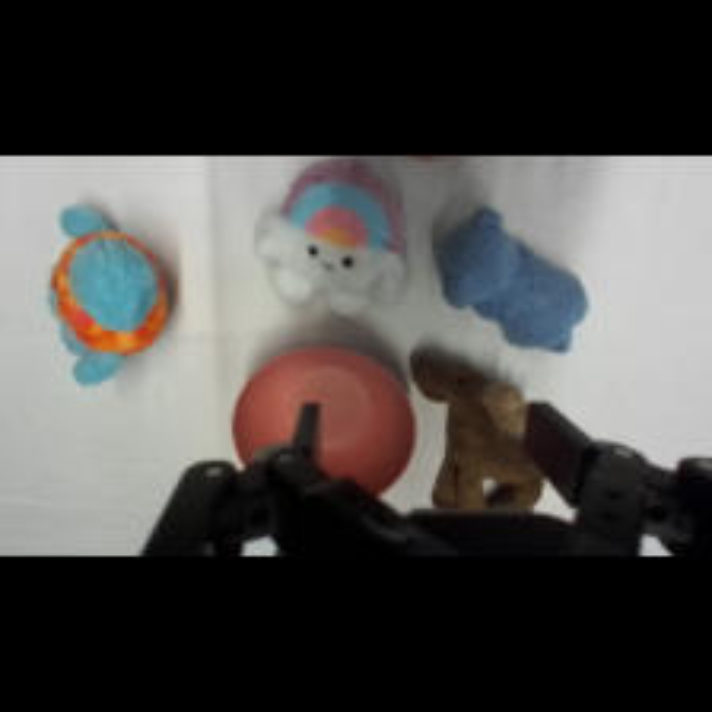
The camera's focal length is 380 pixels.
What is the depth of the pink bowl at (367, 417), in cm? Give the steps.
True size ≈ 17.9 cm
Edge pixels: (243, 394), (416, 435)
Apparent size = √((416 − 243)² + (435 − 394)²) = 178 px
Depth = focal length × true size ÷ apparent size = 380 × 17.9 ÷ 178 = 38.2 cm
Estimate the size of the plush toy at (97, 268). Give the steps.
True size ≈ 13.4 cm
Edge pixels: (77, 209), (127, 353)
Apparent size = √((127 − 77)² + (353 − 209)²) = 152 px
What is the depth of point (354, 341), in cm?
40.5
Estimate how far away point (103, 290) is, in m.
0.299
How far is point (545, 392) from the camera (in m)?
0.422
